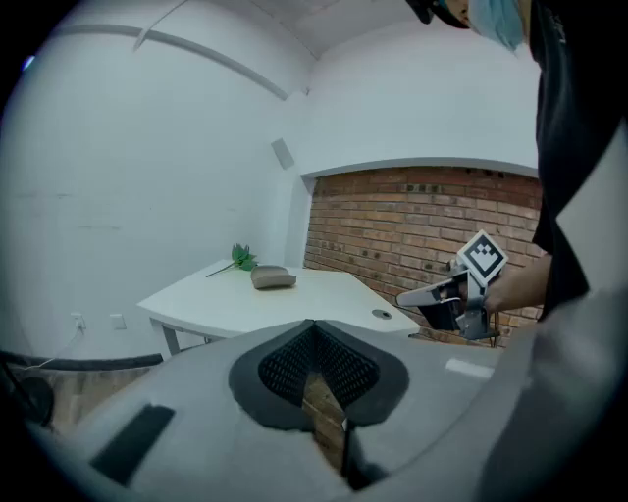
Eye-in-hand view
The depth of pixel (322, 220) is 109.7cm.
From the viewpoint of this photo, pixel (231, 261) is 80.2cm away.
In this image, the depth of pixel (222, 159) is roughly 75.1cm.
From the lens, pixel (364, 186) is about 88.4cm away.
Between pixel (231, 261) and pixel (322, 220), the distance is 68.7cm.
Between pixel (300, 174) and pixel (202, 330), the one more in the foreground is pixel (202, 330).
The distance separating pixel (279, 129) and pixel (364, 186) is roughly 81.6cm.
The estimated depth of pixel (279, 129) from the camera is 97.3cm.
